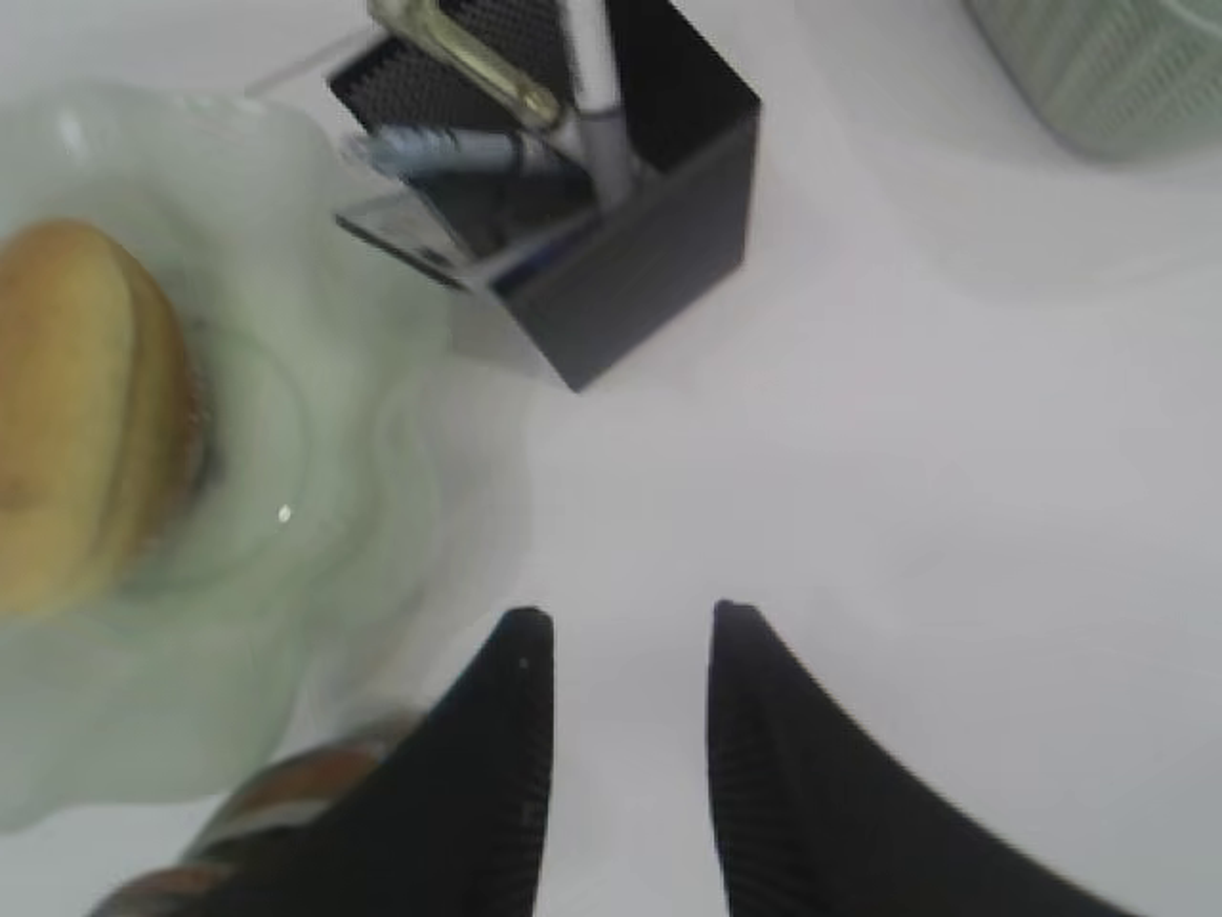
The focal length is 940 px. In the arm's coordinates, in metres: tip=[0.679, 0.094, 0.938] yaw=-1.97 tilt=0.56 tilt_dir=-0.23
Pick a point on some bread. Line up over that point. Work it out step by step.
Bread: at (100, 425)
Spot straight below the gripper: (679, 634)
Offset right in the image: about -0.156 m
Offset up in the image: about 0.056 m
Image right, in the arm's axes = (cos(yaw), sin(yaw)) = (cos(-1.97), sin(-1.97)) = (-0.389, -0.921)
Image up, in the arm's axes = (-sin(yaw), cos(yaw)) = (0.921, -0.389)
Move = offset right * image right + offset up * image up = -0.156 * (-0.389, -0.921) + 0.056 * (0.921, -0.389) = (0.112, 0.122) m
Goal = tip + move = (0.679, 0.094) + (0.112, 0.122) = (0.791, 0.216) m
Length of the move = sqrt(0.112^2 + 0.122^2) = 0.166 m
Lined up to begin with (within 0.02 m)? 0.166 >= 0.02, so no
